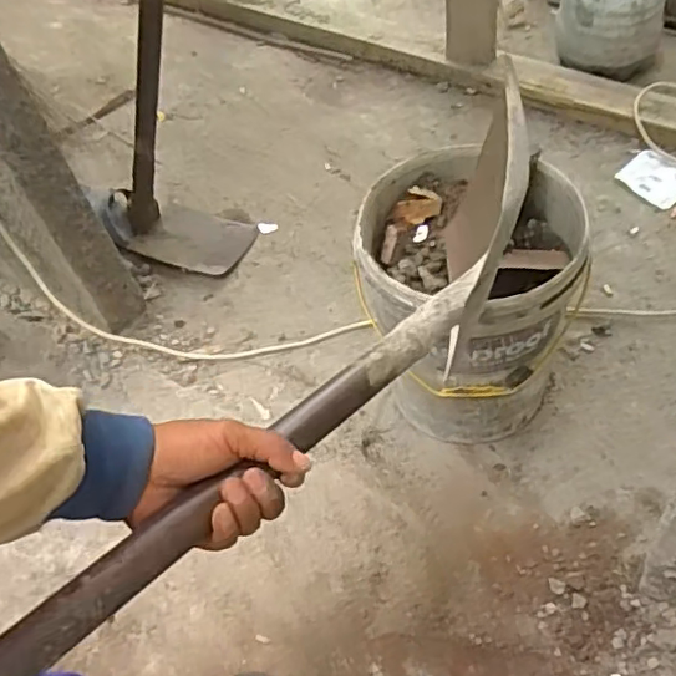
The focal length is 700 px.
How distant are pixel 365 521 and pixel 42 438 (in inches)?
27.11

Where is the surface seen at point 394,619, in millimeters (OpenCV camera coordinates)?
(78, 388, 949)

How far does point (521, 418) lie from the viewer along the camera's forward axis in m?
1.09

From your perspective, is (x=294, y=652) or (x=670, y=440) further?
(x=670, y=440)

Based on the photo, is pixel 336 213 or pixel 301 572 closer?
pixel 301 572

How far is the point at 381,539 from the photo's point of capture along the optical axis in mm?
1015

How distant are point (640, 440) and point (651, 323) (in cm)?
24.0

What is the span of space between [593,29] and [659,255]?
1.860ft

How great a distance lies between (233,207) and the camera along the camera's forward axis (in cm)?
155.6

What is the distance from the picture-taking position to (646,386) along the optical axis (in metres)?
1.14

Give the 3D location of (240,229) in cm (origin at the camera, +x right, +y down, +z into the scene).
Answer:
(-19.7, -22.3, 150.0)

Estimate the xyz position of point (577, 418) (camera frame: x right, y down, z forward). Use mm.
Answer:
(397, 134, 1127)

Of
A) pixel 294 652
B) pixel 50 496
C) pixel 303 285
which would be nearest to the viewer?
pixel 50 496

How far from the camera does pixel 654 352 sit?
3.837 ft

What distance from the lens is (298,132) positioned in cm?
166.5

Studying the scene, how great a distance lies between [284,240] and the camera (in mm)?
1472

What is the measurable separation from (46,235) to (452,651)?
862 millimetres

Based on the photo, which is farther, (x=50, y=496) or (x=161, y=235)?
(x=161, y=235)

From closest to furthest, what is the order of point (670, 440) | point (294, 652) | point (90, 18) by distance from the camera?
point (294, 652)
point (670, 440)
point (90, 18)

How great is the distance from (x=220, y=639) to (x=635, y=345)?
0.82 meters

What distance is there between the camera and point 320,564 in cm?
101.8

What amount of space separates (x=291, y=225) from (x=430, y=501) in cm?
68.3

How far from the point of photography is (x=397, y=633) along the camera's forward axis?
3.075 ft
